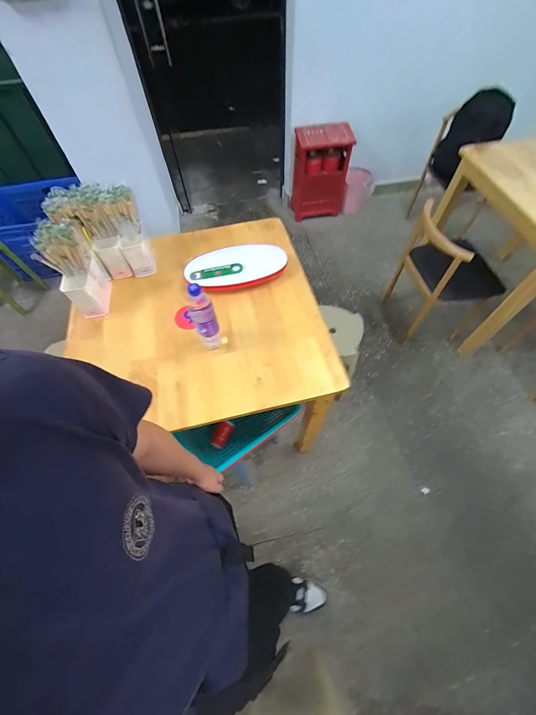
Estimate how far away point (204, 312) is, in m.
0.750
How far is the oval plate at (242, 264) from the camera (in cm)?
98.8
